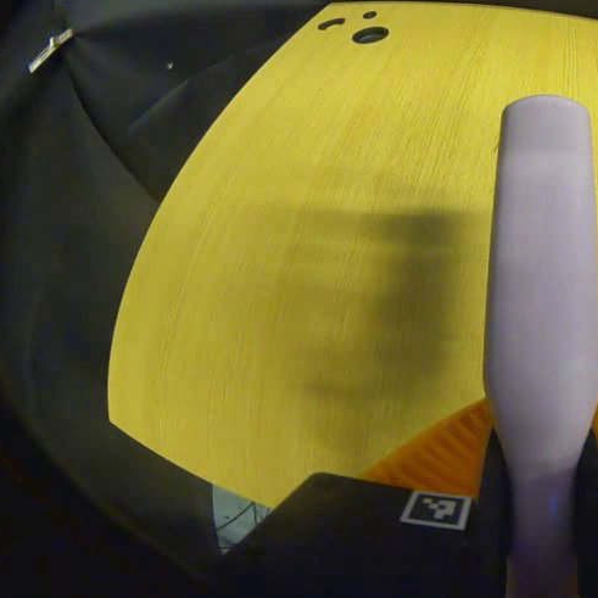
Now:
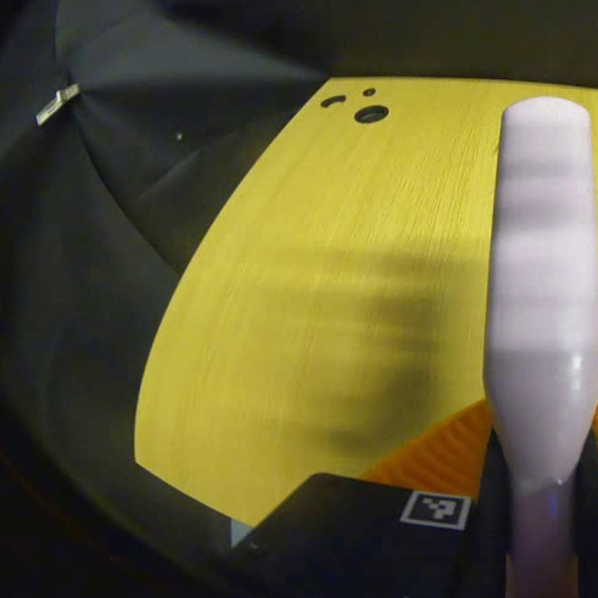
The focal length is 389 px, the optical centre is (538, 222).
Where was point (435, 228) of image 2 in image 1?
[430, 150]
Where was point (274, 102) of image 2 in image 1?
[270, 28]
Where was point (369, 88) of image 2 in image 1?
[370, 11]
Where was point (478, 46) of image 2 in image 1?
out of view
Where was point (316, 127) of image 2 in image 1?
[311, 48]
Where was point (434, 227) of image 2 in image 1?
[428, 148]
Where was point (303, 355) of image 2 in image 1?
[283, 286]
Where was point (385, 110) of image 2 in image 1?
[385, 31]
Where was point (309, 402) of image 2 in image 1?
[287, 339]
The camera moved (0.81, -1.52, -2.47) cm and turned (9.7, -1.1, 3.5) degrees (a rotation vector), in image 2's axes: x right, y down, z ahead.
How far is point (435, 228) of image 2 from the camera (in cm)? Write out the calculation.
Same point in image 1: (430, 150)
Lens distortion: too large to triangulate
Depth: about 38.1 cm
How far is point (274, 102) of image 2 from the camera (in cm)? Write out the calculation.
Same point in image 1: (270, 28)
Lens distortion: too large to triangulate
Depth: about 56.2 cm
